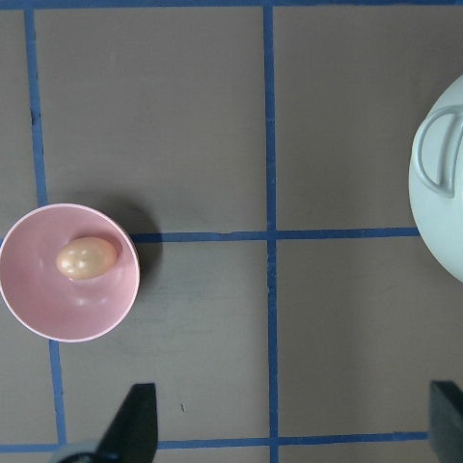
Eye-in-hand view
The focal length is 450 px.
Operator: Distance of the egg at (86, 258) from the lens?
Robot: Looks like 17.3 inches.
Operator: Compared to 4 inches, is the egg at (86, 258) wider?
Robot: No
